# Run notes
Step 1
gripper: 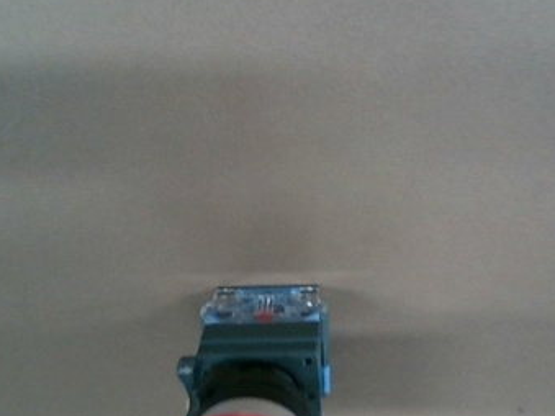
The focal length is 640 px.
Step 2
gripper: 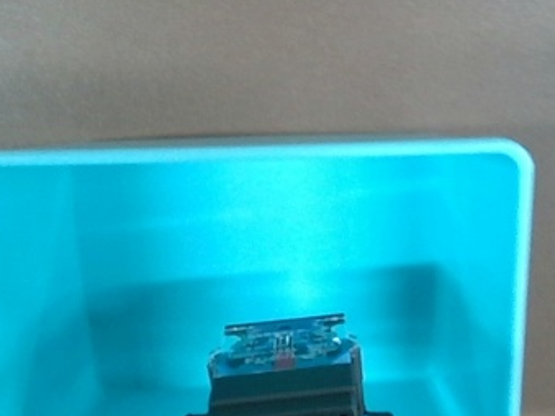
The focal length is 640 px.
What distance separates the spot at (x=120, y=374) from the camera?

244 millimetres.

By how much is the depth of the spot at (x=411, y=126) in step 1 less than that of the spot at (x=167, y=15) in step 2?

29 millimetres.

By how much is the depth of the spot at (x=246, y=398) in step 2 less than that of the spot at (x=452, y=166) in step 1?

48 millimetres.

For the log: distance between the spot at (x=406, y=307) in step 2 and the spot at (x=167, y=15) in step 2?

133 millimetres.

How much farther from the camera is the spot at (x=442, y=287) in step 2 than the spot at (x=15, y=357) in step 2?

34 millimetres.

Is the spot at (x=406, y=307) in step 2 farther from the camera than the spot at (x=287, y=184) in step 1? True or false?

True.

